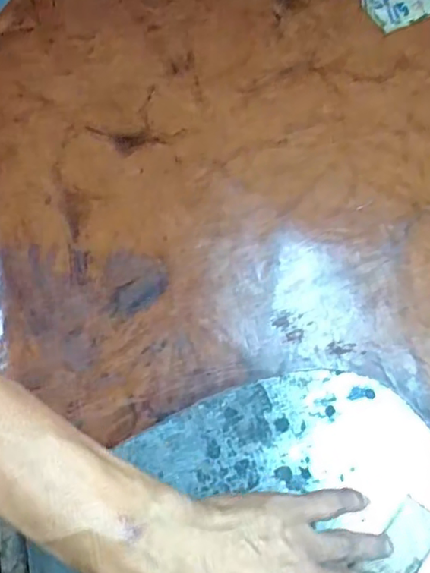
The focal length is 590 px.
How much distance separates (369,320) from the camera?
17.38 inches

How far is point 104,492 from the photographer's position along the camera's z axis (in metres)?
0.279

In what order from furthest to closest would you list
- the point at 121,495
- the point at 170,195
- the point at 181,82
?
the point at 181,82 → the point at 170,195 → the point at 121,495

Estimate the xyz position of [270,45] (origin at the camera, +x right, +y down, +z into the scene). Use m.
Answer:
(0.051, -0.223, 0.546)

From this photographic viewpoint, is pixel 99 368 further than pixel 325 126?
No

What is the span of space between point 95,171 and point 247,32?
0.658ft

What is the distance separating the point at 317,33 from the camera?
54.9 cm

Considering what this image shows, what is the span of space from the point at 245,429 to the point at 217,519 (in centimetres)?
12.2

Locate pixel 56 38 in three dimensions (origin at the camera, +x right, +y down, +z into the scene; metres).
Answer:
(-0.151, -0.236, 0.564)

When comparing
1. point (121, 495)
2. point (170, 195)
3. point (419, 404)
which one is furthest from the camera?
point (170, 195)

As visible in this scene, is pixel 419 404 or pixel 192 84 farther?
pixel 192 84

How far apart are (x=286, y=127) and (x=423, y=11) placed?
0.179m

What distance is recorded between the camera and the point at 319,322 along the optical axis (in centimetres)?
44.5

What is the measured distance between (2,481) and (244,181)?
12.25 inches

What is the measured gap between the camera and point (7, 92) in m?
0.530

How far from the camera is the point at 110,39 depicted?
56.2 cm

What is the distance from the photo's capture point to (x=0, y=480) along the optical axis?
26.6cm

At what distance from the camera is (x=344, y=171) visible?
0.492 m

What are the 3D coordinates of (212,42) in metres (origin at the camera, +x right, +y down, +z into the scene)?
(-0.002, -0.227, 0.552)

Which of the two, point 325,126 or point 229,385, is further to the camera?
point 325,126

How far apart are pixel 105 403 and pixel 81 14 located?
37.8 cm

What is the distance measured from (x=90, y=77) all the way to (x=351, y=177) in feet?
0.835

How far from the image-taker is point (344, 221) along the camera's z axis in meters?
0.474
